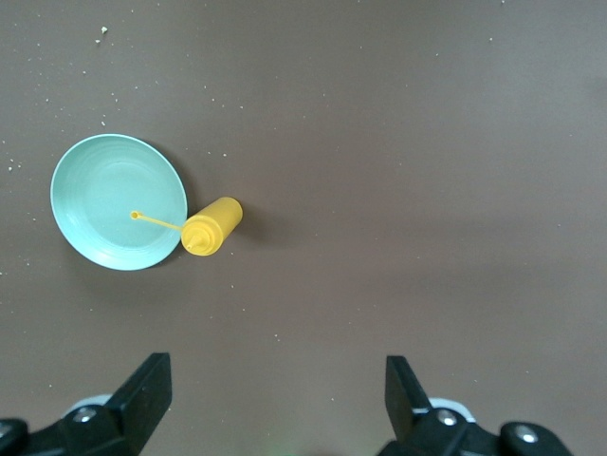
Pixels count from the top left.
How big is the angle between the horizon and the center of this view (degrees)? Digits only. 77
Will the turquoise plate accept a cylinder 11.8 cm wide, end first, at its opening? yep
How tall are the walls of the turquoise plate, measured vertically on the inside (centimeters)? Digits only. 2.0
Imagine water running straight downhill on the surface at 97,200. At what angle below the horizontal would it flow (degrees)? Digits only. 2
